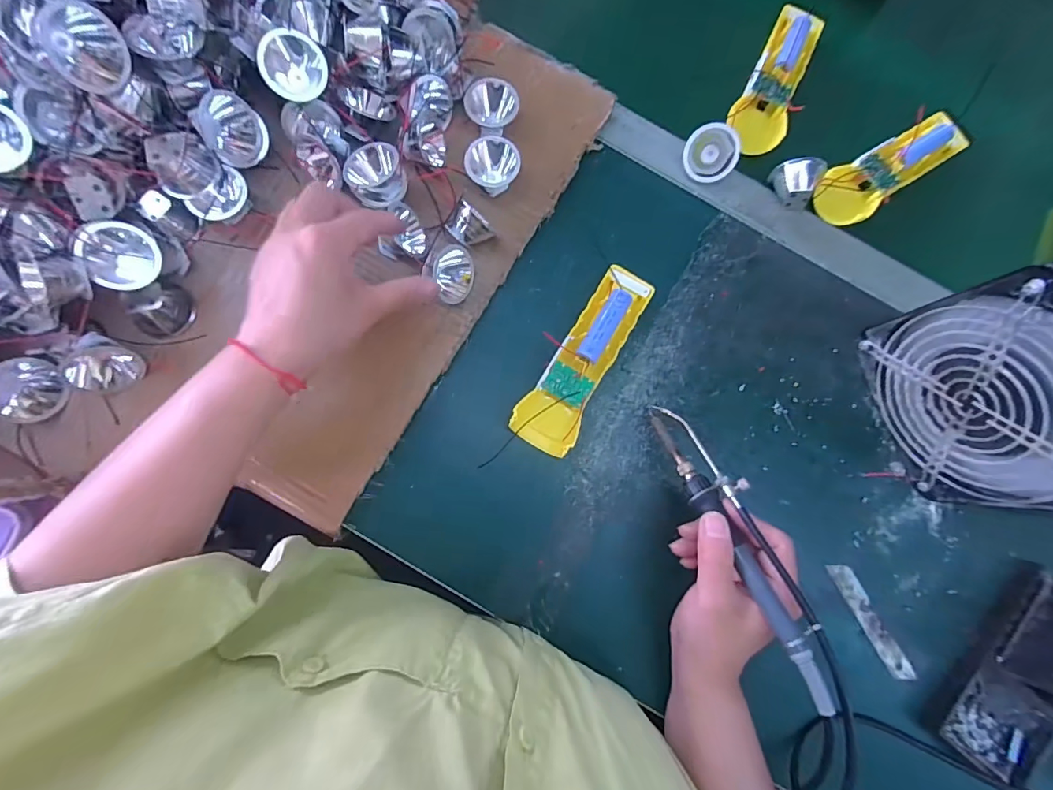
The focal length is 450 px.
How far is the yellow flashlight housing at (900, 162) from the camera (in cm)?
40.4
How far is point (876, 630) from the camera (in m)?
0.355
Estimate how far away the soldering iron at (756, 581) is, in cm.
29.9
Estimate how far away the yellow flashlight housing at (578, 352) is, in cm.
36.0
